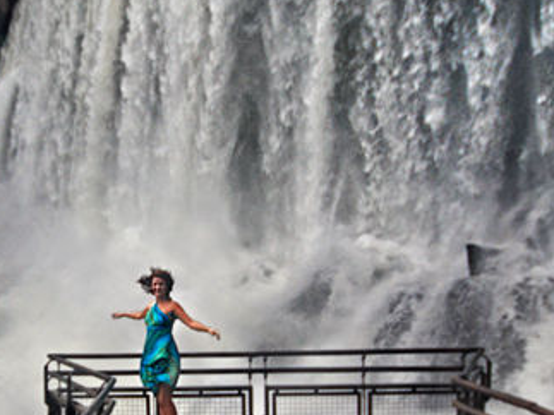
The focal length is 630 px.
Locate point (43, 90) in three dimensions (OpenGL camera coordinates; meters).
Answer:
(-8.50, 4.27, -22.32)

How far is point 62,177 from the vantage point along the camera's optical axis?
2130 centimetres

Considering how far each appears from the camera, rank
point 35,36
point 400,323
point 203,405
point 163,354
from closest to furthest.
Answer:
point 163,354, point 203,405, point 400,323, point 35,36

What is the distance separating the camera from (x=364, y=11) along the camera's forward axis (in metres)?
16.1

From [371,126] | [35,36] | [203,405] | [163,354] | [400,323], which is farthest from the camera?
[35,36]

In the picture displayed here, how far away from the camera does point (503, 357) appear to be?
11.7 metres

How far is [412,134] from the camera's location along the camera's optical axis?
52.5 ft

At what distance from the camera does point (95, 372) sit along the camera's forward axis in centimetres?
551

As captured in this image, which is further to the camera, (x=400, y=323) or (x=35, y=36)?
(x=35, y=36)

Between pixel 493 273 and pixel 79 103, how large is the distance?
554 inches

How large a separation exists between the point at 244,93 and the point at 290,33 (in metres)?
1.87

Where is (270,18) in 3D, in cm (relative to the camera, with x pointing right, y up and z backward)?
(-36, 477, -1736)

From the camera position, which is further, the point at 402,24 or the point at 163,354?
the point at 402,24

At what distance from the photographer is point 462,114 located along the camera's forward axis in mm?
15522

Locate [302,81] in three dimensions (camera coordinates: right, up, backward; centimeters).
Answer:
(47, 309, -1703)

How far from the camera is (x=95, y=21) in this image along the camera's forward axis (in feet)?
69.2

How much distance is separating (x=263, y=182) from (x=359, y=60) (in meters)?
4.41

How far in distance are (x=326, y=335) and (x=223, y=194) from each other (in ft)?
19.6

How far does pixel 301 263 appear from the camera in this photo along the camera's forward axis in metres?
16.4

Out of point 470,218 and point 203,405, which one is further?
point 470,218

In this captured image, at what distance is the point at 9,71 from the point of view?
25.3 metres

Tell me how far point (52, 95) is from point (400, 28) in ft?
41.0

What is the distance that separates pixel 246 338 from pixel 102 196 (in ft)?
25.5
